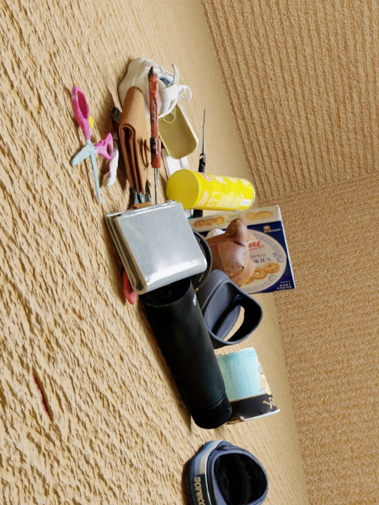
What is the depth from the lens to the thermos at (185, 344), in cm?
88.7
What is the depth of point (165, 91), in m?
1.002
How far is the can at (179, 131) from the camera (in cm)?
118.3
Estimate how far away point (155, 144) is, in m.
0.918
